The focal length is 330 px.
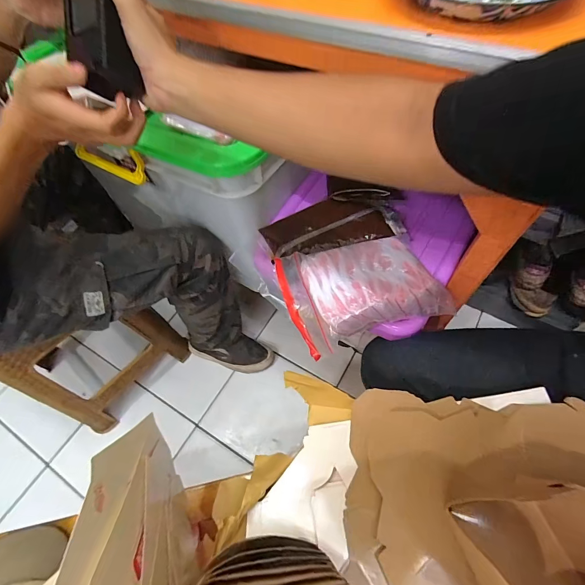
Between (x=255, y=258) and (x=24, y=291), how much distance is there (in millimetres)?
392

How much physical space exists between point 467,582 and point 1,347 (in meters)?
0.714

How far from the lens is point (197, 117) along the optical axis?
0.358 m

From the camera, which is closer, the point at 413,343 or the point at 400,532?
the point at 400,532

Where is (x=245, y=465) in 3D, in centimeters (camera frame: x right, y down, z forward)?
(-12.4, 45.4, 87.4)

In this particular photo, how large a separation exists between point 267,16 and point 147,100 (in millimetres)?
177

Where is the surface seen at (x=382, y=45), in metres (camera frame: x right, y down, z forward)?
(0.096, -0.266, 0.357)

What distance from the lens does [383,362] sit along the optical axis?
21.21 inches

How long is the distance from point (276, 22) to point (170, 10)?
0.167m

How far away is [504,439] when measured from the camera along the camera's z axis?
363 mm

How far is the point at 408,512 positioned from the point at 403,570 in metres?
0.048

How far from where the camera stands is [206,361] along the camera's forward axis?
1.028 m

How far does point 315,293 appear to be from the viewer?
20.24 inches

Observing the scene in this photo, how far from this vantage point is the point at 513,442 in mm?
361

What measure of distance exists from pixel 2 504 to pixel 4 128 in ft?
3.603

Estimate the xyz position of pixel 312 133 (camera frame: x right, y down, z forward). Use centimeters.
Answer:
(1.9, -14.9, 31.3)

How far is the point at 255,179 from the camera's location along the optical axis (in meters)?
0.552

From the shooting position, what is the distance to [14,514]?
78.4cm

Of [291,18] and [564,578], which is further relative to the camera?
[291,18]

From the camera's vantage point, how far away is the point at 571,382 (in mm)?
406

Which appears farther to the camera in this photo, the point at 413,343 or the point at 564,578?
the point at 413,343

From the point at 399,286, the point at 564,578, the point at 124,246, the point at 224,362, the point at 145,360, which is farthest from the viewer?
the point at 224,362

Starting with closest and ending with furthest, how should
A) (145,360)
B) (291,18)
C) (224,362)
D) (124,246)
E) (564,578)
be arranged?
1. (564,578)
2. (291,18)
3. (124,246)
4. (145,360)
5. (224,362)
